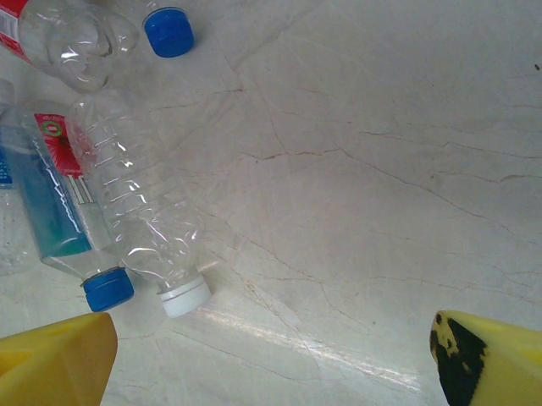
<question>For the gripper to line itself up with the white cap seen at (x=189, y=296), does it need to move left or right?</question>
<answer>Left</answer>
<question>Up or down in the image: which way must the blue-capped bottle seen at (x=72, y=240) move to reach the blue cap seen at (x=168, y=29)?</question>
<answer>Up</answer>
<question>Imagine someone sliding the blue-capped bottle seen at (x=72, y=240) over to the blue cap seen at (x=168, y=29). Right or left, in the image?</question>
<answer>Right</answer>
<question>To get the blue cap seen at (x=168, y=29) to the white cap seen at (x=189, y=296), which way does it have to go in the frame: down or up?</question>
<answer>Down</answer>
